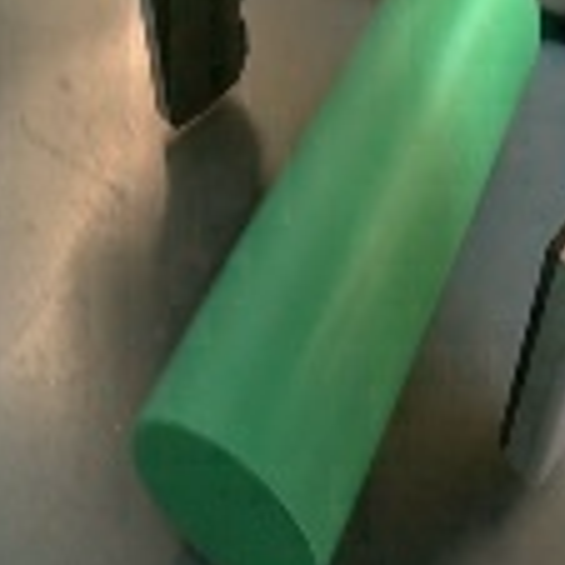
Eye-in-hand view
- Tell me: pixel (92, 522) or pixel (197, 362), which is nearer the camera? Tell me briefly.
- Pixel (197, 362) is closer.
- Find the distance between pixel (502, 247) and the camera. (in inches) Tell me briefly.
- It's 6.3 inches away.
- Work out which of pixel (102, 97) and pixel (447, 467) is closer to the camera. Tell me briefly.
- I'd say pixel (447, 467).
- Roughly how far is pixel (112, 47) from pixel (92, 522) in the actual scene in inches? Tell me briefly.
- It's about 3.7 inches.
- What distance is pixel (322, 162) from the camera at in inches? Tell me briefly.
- Looks like 5.0 inches.
